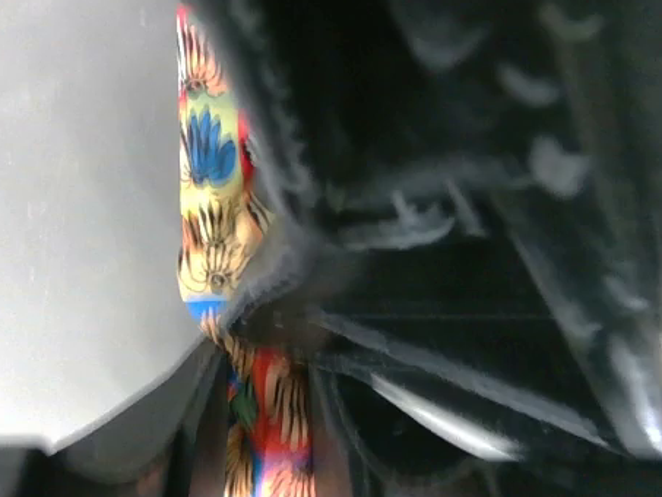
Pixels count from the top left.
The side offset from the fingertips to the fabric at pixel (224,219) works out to 11 millimetres to the left.
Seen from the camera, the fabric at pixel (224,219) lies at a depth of 131 millimetres.
